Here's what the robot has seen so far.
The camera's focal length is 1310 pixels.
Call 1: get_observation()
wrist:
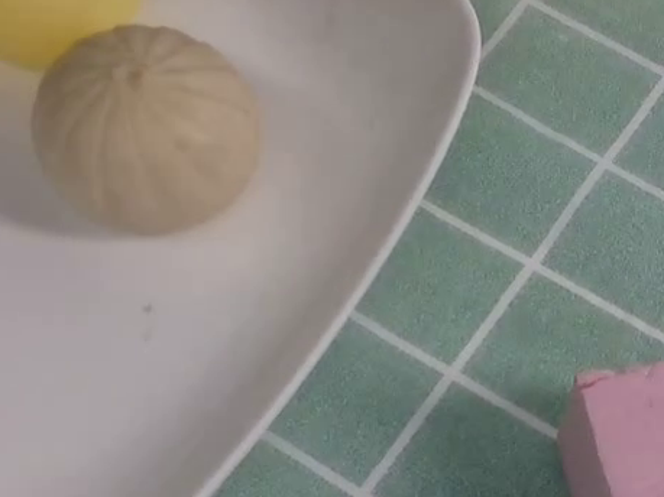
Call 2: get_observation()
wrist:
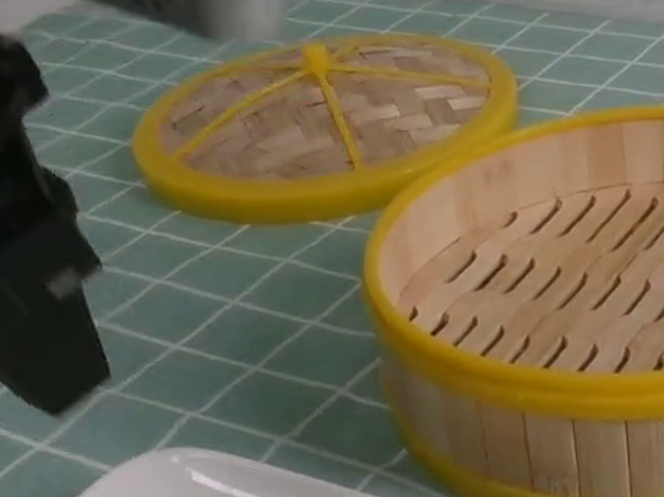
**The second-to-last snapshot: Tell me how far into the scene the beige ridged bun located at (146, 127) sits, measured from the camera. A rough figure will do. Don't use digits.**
two hundred eighty-four millimetres

